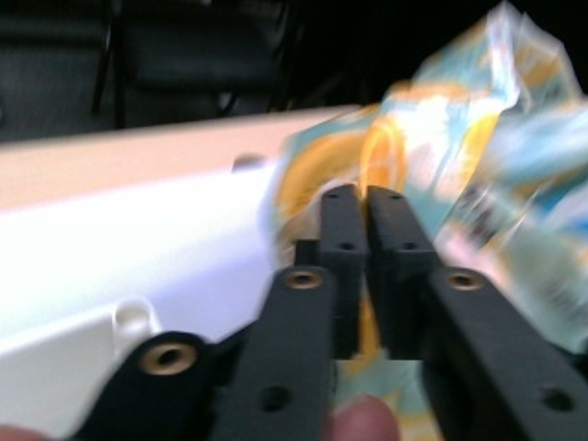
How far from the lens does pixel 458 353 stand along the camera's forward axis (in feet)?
0.20

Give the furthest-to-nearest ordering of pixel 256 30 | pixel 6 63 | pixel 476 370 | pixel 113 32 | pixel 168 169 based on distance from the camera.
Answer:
pixel 6 63
pixel 256 30
pixel 113 32
pixel 168 169
pixel 476 370

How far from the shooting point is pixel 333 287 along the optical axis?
7.2 cm

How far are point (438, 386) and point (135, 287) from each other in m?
0.27

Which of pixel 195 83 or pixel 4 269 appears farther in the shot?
pixel 195 83

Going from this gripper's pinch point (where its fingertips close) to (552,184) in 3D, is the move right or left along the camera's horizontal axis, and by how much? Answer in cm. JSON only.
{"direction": "right", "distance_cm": 13.6}

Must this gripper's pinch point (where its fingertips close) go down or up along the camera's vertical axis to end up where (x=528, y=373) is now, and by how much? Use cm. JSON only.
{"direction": "down", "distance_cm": 1.9}

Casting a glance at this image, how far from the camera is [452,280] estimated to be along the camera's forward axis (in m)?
0.07

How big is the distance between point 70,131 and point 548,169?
1.35 m

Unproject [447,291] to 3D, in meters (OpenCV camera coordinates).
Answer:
(0.028, 0.013, 0.070)

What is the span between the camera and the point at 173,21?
101.4cm

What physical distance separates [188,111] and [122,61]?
0.54 metres

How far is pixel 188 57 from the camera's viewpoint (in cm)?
94.2

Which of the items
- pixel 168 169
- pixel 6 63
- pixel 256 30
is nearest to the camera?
pixel 168 169

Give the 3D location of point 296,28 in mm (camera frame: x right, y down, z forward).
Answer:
(9, -506, 1052)

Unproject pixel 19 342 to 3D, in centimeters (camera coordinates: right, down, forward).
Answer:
(-11.5, 5.2, 17.9)

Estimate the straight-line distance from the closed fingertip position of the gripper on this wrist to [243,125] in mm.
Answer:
407

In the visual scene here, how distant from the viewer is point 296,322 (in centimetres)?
6.4

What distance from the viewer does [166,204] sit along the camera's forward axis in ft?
1.18

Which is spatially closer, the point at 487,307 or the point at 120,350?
the point at 487,307

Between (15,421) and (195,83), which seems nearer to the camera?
(15,421)

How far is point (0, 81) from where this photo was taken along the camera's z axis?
51.76 inches

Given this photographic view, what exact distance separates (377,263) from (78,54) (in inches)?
69.11

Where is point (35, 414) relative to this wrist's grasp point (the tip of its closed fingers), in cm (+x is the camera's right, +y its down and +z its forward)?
(-15.5, 10.0, 11.1)

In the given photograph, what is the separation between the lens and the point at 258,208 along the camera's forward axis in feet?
1.27

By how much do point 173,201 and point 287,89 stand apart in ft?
2.55

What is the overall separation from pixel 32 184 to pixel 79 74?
1313mm
